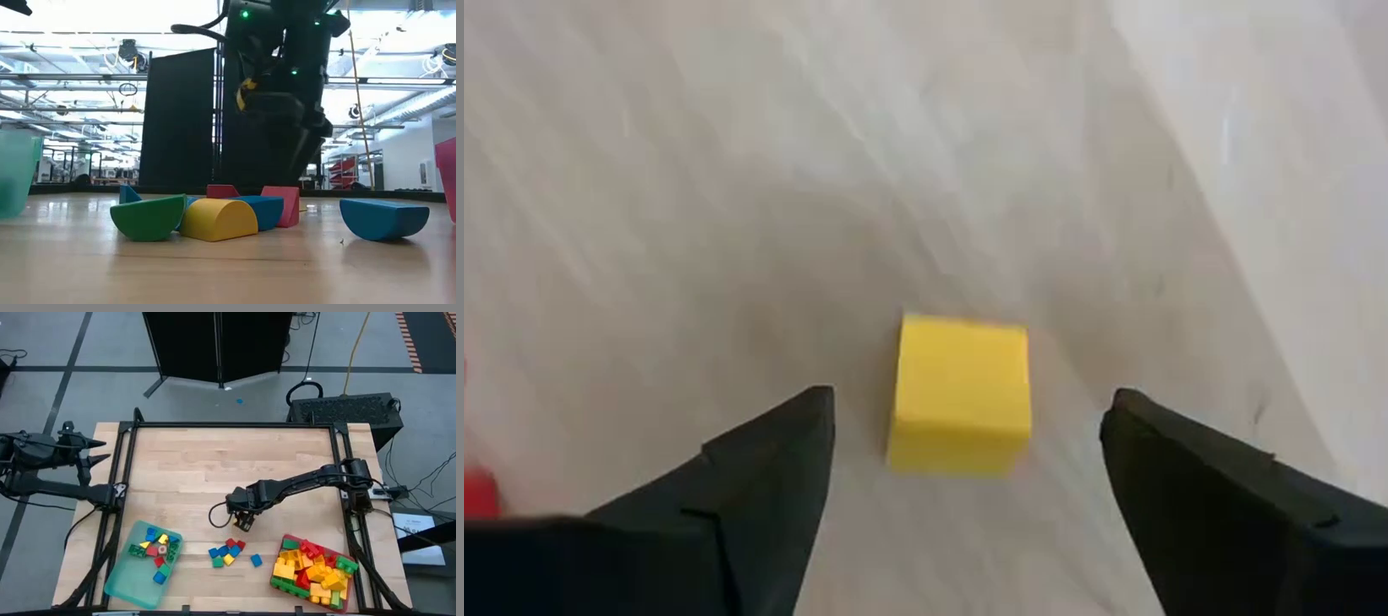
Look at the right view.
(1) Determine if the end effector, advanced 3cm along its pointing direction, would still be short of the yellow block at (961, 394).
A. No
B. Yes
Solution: A.
